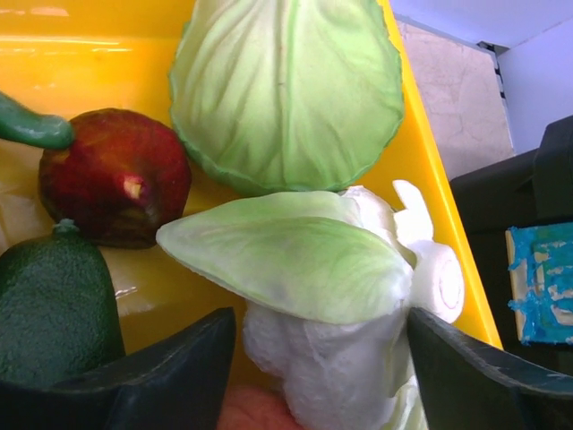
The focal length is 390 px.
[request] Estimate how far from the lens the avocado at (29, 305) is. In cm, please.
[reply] ~10.9 cm
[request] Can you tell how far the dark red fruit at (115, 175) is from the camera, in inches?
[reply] ~5.0 in
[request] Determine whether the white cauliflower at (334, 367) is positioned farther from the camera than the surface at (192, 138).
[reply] Nope
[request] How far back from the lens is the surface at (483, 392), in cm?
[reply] ~7.3 cm
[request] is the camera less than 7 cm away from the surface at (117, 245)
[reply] Nope
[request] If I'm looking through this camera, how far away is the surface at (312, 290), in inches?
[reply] ~4.6 in
